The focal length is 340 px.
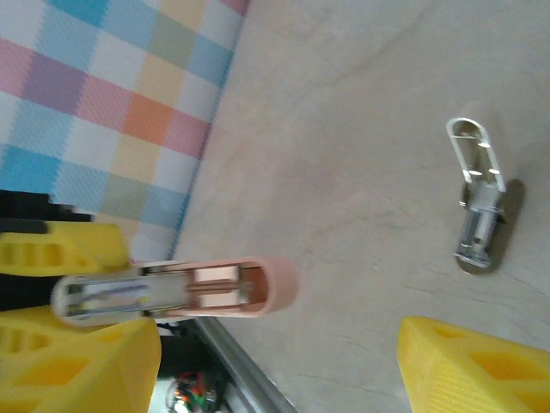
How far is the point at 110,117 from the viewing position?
683 millimetres

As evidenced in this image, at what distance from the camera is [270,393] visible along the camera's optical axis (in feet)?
1.218

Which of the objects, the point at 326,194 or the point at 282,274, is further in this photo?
the point at 326,194

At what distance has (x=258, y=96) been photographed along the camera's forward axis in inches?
22.60

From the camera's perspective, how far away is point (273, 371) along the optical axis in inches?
14.75

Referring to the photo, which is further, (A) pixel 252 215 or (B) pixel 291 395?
(A) pixel 252 215

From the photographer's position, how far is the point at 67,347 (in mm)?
73

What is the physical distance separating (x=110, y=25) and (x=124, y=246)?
663mm

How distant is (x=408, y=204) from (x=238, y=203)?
307 mm

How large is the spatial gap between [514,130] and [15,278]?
1.065 ft

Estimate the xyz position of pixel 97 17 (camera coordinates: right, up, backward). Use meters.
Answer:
(-0.333, 0.364, -0.642)

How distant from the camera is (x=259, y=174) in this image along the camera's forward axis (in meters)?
0.507

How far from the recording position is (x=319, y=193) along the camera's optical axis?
384 mm

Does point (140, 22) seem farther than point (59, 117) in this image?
Yes

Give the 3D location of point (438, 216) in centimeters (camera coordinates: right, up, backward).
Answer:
(13.0, -0.7, -26.0)

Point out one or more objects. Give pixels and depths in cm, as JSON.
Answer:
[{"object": "small grey metal stapler", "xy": [477, 206], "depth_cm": 21.9}]

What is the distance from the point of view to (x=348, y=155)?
35.8 centimetres

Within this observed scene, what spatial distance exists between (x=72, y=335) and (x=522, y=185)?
26.2cm
